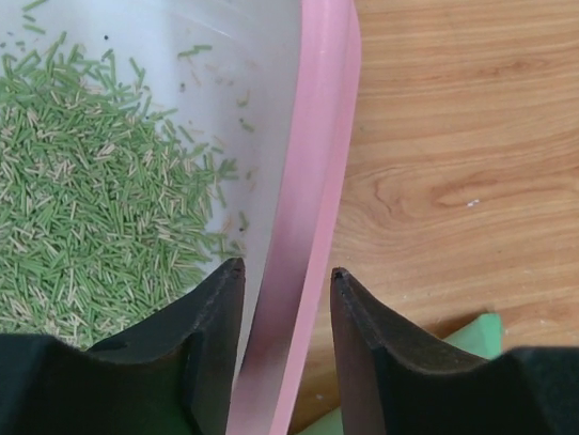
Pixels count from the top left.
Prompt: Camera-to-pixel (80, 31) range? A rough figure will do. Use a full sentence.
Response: From the viewpoint of this photo, pixel (80, 31) is 9 inches away.

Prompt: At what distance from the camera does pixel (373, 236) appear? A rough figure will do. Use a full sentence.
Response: Pixel (373, 236) sits 11 inches from the camera.

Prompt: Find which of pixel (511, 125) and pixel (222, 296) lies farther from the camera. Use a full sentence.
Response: For pixel (511, 125) versus pixel (222, 296), the deeper object is pixel (511, 125).

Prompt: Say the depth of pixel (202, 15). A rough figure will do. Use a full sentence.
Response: Pixel (202, 15) sits 10 inches from the camera.

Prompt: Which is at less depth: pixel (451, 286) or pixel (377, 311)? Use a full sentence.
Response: Between pixel (451, 286) and pixel (377, 311), the one more in the foreground is pixel (377, 311).

